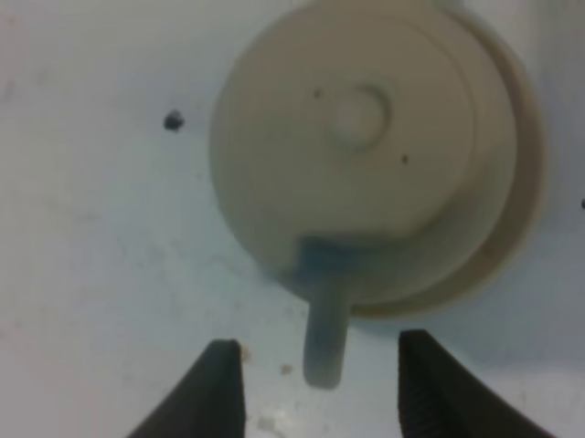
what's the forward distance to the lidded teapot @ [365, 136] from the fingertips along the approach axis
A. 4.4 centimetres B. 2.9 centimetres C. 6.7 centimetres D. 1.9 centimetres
B
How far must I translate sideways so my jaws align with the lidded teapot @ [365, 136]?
1.5 centimetres right
